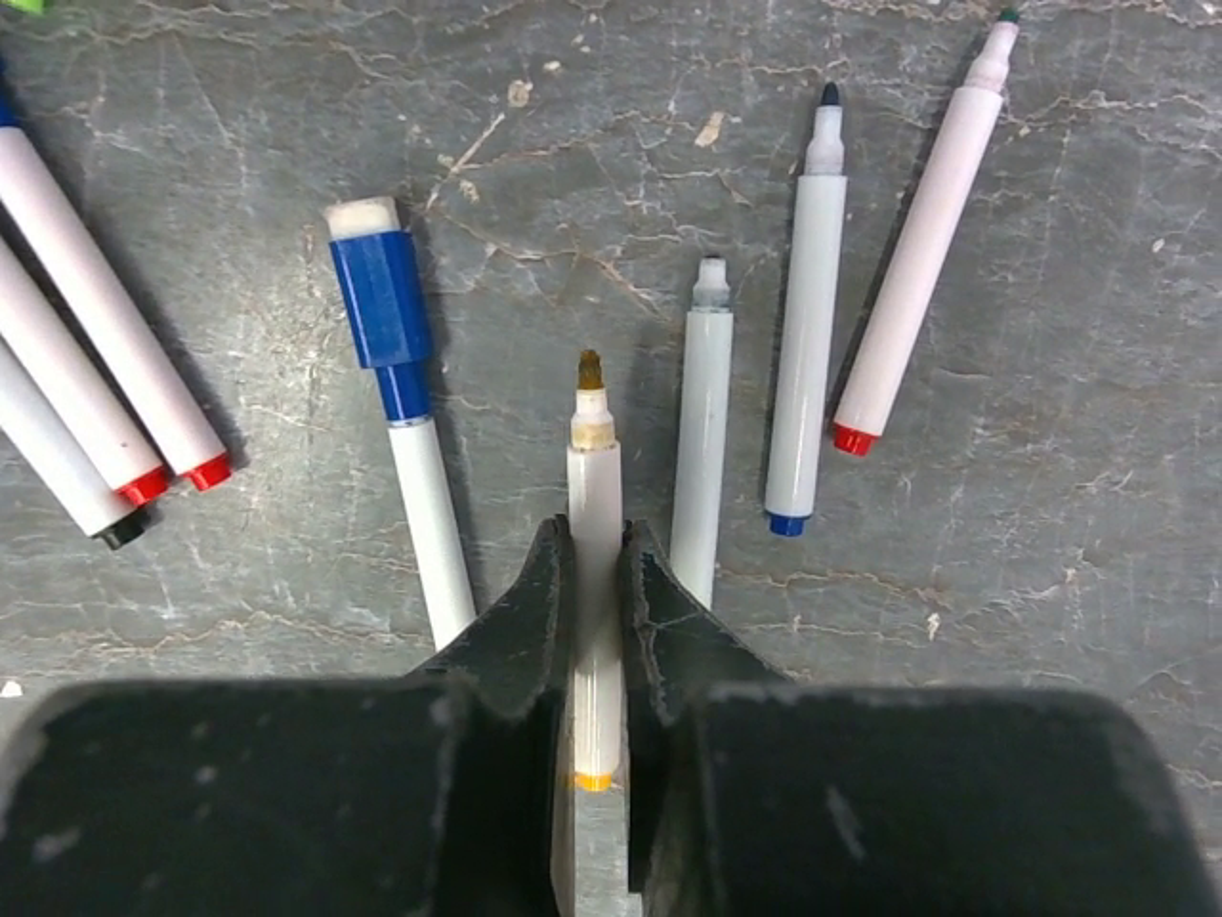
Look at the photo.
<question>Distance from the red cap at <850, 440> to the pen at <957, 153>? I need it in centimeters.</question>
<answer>5.7 centimeters</answer>
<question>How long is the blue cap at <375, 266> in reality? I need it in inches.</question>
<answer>1.3 inches</answer>
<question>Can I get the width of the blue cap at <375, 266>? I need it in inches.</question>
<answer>0.5 inches</answer>
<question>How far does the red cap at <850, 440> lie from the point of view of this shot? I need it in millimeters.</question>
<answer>150 millimeters</answer>
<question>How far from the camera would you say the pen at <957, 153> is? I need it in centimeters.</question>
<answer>13.8 centimeters</answer>
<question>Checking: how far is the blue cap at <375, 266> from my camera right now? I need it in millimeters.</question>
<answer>134 millimeters</answer>
